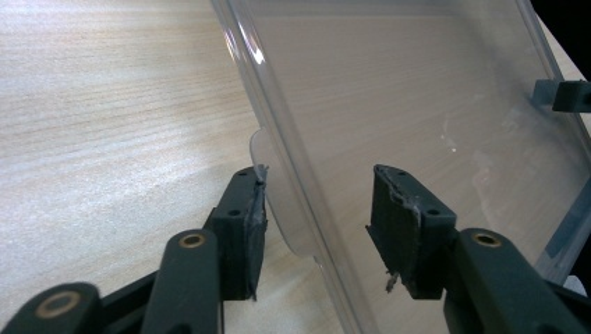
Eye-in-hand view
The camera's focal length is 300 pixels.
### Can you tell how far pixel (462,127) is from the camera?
Maybe 22.3 centimetres.

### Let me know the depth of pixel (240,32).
Depth: 15.0 centimetres.

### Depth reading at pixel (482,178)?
Roughly 20.9 centimetres from the viewpoint.

